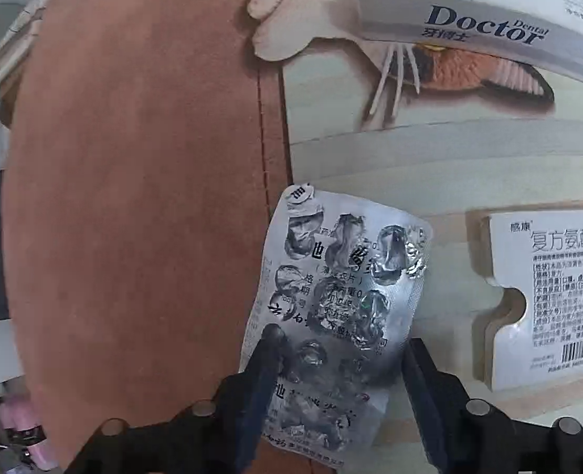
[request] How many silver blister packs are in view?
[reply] Just one
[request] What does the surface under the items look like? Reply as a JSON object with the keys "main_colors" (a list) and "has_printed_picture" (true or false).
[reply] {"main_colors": ["brown", "pale green"], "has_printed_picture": true}
[request] How far is the spot at (x=142, y=220) from me, looking through this camera? [millimetres]
[reply] 164
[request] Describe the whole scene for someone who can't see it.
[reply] A robot's dark gripper fingers reach in over a flat surface that is part reddish brown and part pale with a printed picture. Between the fingertips lies a used foil pack of pills, with a white card or box bearing Chinese text to its right. A pale box with lettering on it sits at the top right.
[request] How far is the spot at (x=142, y=220) from the surface at (x=91, y=124)? [millimetres]
[reply] 97
[request] Tell me the distance from the viewpoint to the surface at (x=511, y=196). [millimetres]
[reply] 111
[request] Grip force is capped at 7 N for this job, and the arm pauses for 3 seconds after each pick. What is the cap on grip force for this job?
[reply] The grip force is capped at 7 N.
